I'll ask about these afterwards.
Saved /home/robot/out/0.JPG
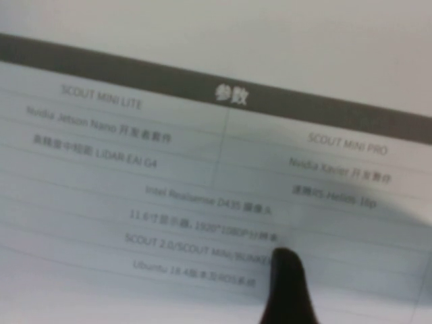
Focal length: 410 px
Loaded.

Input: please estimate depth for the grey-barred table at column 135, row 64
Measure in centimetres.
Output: 12.7 cm.
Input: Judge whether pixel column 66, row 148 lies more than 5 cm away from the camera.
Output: Yes.
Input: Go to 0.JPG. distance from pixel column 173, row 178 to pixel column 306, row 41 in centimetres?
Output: 5.7 cm.
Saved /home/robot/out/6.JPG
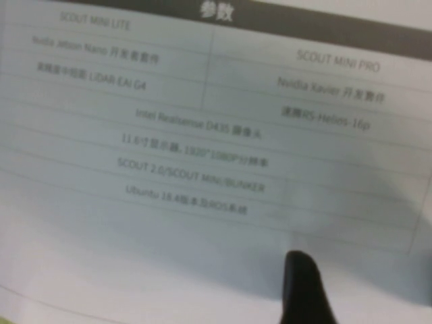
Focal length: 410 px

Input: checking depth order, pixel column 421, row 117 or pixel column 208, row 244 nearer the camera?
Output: Pixel column 421, row 117.
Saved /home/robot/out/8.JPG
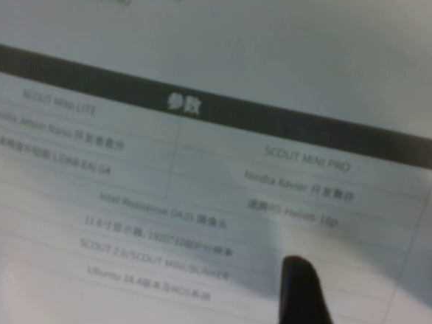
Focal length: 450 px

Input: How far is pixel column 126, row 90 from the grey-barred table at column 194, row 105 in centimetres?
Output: 2.2 cm.
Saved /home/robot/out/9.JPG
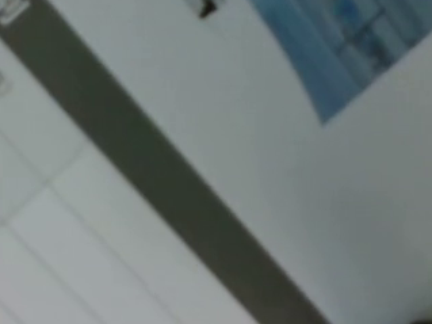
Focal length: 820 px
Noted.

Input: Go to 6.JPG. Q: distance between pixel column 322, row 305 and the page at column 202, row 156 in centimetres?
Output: 6.6 cm.
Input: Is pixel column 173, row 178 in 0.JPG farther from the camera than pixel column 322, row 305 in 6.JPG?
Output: Yes.
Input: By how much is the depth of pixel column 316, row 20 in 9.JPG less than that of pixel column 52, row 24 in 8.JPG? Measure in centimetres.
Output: 3.3 cm.
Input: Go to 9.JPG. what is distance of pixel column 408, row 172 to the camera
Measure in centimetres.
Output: 11.5 cm.
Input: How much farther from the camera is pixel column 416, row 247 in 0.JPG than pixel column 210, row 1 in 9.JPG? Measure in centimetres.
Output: 2.0 cm.
